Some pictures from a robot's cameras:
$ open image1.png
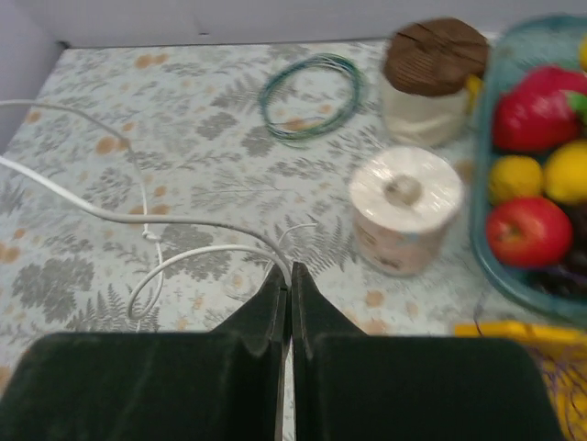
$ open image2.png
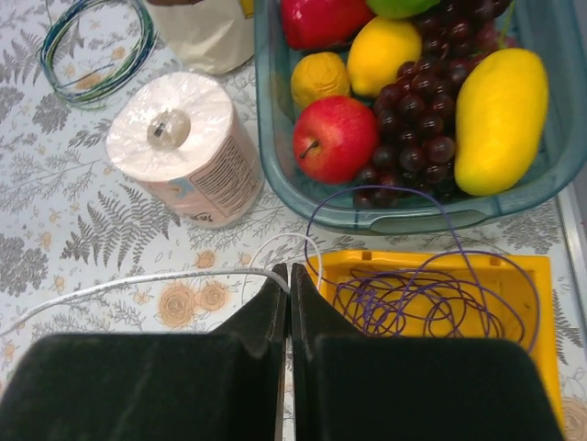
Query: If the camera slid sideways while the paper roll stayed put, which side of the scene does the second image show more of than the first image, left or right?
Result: right
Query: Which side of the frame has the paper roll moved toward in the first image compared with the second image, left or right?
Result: right
